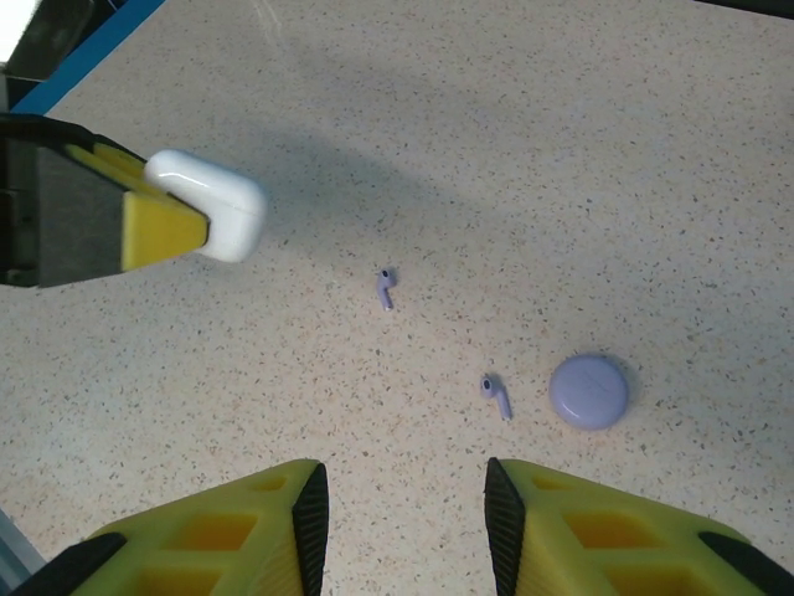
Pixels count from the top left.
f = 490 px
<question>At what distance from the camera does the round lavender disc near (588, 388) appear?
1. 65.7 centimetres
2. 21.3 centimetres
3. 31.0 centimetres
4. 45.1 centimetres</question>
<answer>3.</answer>
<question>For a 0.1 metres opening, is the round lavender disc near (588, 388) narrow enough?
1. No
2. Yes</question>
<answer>2.</answer>
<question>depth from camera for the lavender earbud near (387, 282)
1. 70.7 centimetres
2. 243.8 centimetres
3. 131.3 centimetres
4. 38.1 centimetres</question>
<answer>4.</answer>
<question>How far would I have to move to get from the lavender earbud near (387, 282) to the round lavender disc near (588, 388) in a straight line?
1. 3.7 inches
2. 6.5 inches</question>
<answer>2.</answer>
